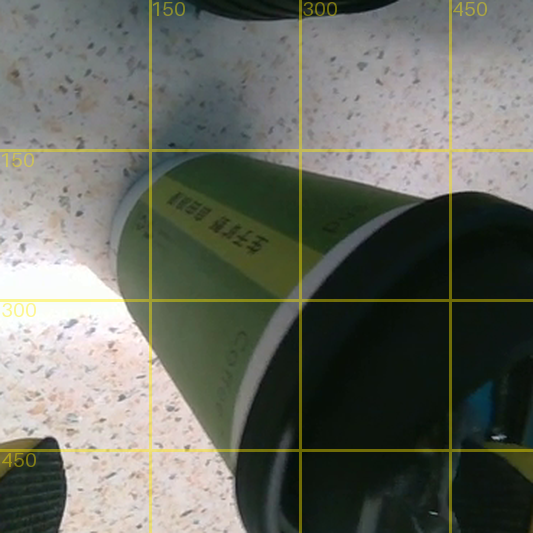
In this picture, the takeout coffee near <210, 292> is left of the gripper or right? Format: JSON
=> {"estimate": "left"}
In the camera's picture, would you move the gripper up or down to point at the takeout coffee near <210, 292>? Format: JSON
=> {"estimate": "up"}
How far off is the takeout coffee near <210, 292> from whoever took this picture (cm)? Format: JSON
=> {"estimate_cm": 11.6}
